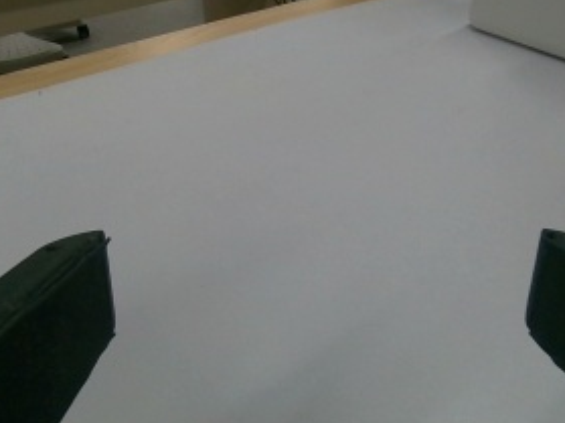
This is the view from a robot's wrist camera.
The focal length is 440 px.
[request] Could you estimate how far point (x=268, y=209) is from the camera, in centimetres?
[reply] It's roughly 24.4 centimetres from the lens.
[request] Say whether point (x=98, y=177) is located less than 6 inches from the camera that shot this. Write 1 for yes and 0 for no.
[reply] 0
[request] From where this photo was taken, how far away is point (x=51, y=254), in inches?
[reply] Its depth is about 3.1 inches.
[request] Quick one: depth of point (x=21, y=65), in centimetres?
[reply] Its depth is about 154.4 centimetres.
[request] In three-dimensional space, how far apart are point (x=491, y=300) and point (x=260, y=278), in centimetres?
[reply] Roughly 10.6 centimetres in a straight line.
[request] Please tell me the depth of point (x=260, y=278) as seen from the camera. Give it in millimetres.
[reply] It's roughly 208 millimetres from the lens.
